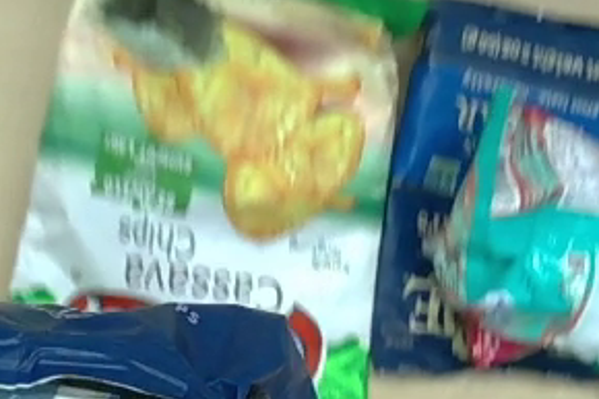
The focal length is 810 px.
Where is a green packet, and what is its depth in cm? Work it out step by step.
Position in the image: (215, 145)
Edges: (41, 145), (383, 209)
Size in the image = √((383 - 41)² + (209 - 145)²) = 348 px
True size ≈ 17.5 cm
Distance from the camera = focal length · true size / size in the image = 810 · 17.5 / 348 = 40.7 cm
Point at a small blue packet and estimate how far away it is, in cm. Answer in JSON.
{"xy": [100, 385], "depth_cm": 13.0}
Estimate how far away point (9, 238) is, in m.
0.401
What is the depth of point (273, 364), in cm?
14.6
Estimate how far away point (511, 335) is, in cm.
42.1
